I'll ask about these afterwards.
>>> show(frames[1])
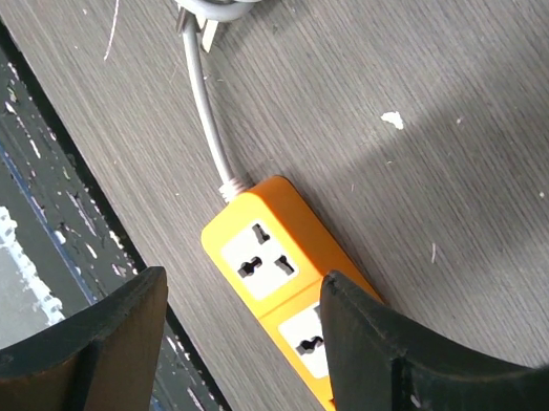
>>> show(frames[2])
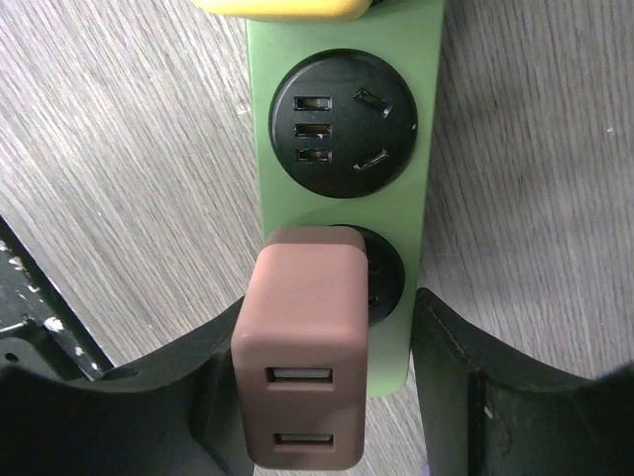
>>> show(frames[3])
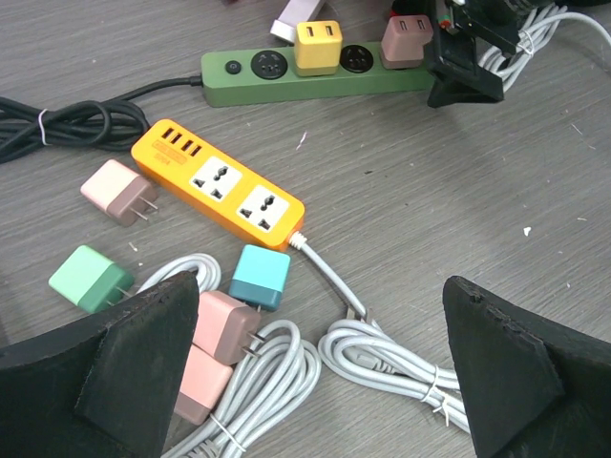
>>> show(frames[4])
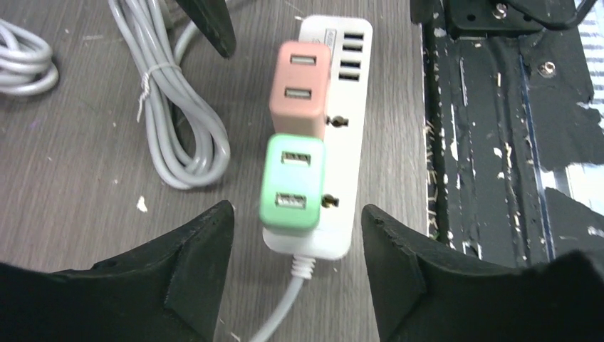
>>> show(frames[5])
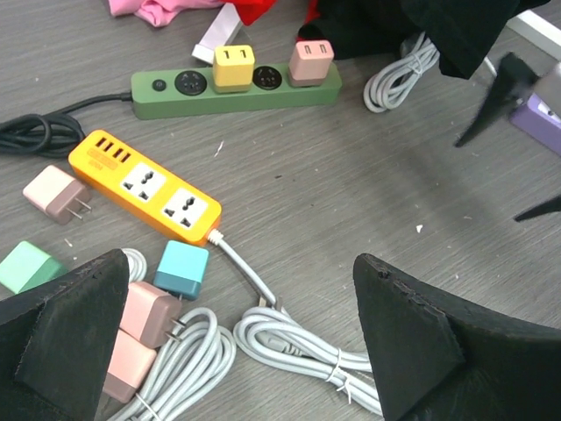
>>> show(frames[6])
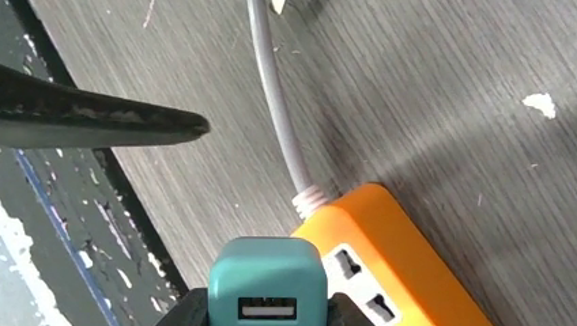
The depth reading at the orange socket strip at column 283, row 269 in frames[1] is 221 mm.
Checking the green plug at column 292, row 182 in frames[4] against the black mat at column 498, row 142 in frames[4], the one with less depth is the green plug.
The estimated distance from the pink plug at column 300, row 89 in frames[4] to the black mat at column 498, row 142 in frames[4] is 151 mm.
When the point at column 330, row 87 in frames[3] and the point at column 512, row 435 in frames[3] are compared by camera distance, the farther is the point at column 330, row 87 in frames[3].
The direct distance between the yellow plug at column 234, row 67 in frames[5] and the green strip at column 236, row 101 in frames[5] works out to 52 mm.
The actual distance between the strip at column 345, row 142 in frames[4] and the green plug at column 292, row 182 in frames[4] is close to 65 mm.
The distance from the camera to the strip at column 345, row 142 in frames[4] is 181 mm.
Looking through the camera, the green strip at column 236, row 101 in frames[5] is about 434 mm away.
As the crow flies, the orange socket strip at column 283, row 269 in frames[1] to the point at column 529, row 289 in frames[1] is 109 mm.
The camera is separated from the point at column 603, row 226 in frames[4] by 187 mm.
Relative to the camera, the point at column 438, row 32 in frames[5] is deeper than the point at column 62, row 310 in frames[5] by 253 mm.
